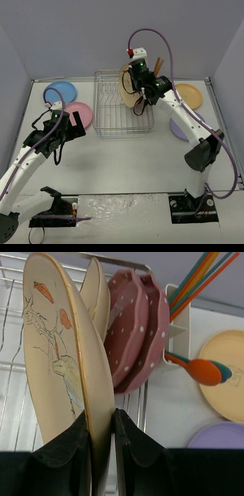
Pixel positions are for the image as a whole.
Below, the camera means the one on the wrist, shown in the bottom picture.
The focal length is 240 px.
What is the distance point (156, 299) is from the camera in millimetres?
300

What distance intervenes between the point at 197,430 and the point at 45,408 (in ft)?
1.094

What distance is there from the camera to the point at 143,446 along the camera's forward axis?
0.085 metres

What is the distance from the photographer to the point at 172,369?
35.7cm

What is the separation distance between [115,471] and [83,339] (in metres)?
0.356

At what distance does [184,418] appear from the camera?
1.547 ft

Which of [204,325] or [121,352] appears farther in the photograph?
[204,325]

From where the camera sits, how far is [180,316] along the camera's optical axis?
386 millimetres

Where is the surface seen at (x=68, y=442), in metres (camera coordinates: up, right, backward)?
(-0.026, -0.020, -0.087)

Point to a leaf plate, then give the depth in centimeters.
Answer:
(55, 358), 20.9 centimeters

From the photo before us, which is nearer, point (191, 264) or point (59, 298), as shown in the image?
point (59, 298)

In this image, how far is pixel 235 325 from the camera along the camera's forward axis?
1.818 feet

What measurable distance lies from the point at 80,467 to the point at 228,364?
0.509m

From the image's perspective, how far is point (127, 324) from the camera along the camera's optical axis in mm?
291

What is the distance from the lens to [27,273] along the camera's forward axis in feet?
0.648

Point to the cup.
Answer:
[179, 318]

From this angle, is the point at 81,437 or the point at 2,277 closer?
the point at 81,437

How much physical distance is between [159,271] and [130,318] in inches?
10.14

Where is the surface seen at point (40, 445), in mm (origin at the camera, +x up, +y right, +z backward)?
(-126, -143, -399)
